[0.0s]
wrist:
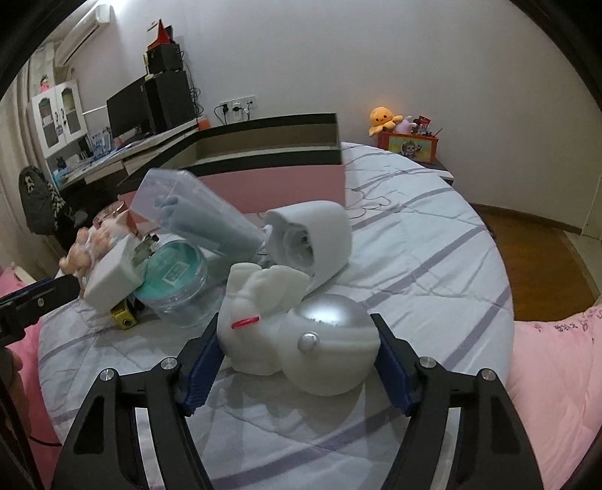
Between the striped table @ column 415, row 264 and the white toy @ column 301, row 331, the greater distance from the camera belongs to the striped table.
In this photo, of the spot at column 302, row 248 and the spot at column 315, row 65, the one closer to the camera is the spot at column 302, row 248.
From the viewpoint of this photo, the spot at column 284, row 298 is 0.098 metres away.
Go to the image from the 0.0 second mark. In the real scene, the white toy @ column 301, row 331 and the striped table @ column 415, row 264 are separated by 0.106 metres, point to point.
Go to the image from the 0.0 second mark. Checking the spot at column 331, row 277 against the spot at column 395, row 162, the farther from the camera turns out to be the spot at column 395, row 162.
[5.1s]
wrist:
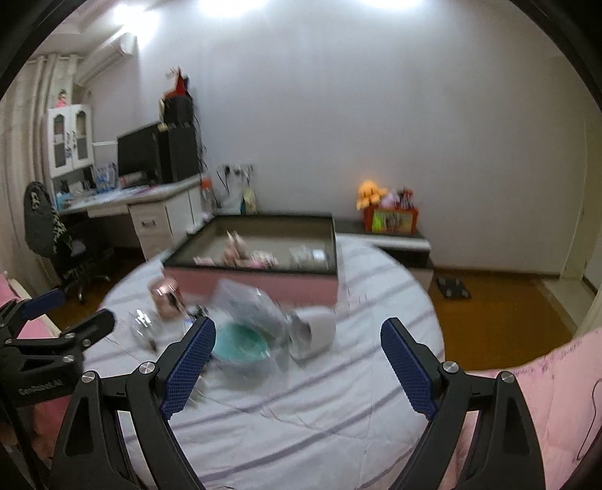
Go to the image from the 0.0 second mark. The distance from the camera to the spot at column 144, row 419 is 0.083 metres.
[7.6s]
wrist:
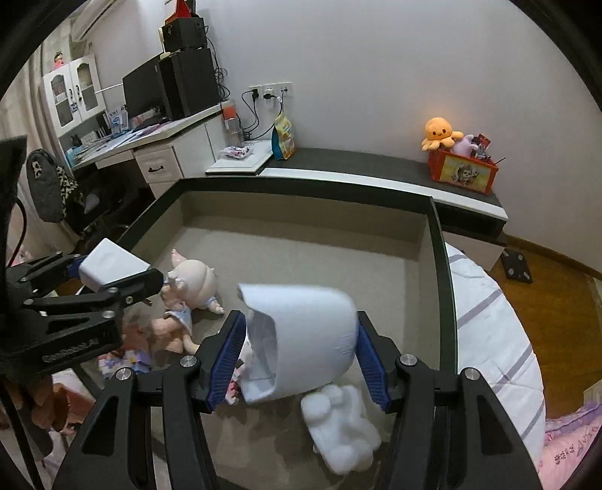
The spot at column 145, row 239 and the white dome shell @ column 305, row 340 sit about 0.209 metres from each other.
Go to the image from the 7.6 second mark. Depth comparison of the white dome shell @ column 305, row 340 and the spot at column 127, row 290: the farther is the spot at column 127, row 290.
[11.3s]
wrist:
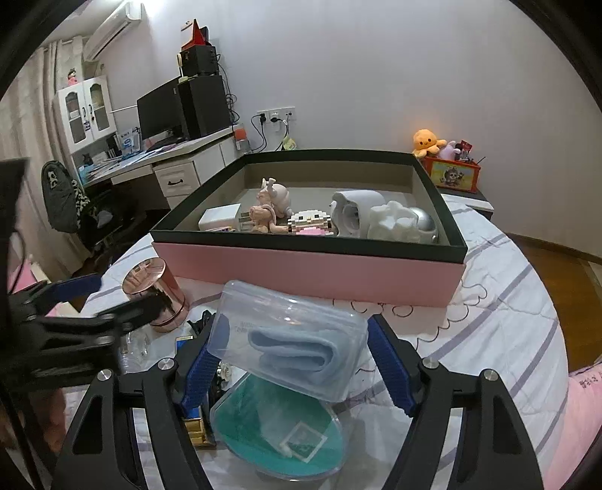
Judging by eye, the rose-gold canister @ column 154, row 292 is 0.152 metres from the camera.
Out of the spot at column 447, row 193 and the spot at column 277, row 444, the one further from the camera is the spot at column 447, row 193.
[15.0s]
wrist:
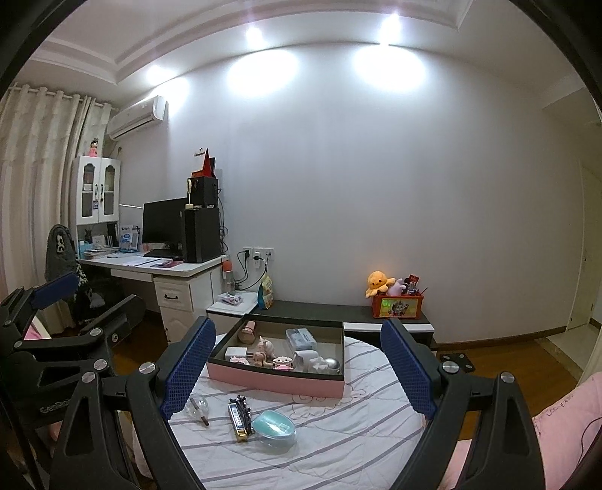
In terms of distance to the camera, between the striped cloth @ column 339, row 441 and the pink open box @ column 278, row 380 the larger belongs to the pink open box.
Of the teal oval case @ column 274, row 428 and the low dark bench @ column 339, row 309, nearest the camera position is the teal oval case.
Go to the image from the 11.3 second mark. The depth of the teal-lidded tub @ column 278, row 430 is 0.084 metres.
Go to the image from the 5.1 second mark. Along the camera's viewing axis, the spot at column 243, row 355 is 0.208 metres out.
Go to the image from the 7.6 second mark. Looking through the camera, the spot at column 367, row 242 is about 0.212 metres away.
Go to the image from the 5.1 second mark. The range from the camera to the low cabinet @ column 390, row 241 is 1.213 metres.
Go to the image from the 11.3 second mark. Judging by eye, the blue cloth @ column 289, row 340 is 0.074 metres from the camera.
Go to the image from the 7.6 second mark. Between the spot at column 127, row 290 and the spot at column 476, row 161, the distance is 1.158 metres.
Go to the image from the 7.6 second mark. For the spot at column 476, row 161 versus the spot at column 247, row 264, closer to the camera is the spot at column 247, row 264.
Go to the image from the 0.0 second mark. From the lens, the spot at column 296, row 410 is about 0.090 metres away.
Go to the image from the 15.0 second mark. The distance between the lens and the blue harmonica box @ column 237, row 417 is 0.309 metres.
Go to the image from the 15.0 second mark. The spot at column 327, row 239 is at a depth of 1.580 metres.
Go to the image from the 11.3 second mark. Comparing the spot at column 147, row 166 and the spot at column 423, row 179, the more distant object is the spot at column 147, row 166.
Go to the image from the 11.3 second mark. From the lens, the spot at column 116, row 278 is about 0.230 metres away.
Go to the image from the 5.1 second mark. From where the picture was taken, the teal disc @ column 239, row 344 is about 0.222 metres away.
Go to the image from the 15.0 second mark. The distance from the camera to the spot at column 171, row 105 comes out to 1.648 metres.
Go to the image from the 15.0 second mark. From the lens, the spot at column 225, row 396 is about 0.374 metres away.
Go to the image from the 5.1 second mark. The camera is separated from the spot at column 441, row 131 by 1.140 metres.
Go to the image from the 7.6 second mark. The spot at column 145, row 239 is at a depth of 0.208 metres.
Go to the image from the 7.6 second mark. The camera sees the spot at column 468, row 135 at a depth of 0.731 metres.
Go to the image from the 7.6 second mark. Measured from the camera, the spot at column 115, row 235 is 1.510 metres away.
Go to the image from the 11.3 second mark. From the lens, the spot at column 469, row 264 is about 0.184 metres away.
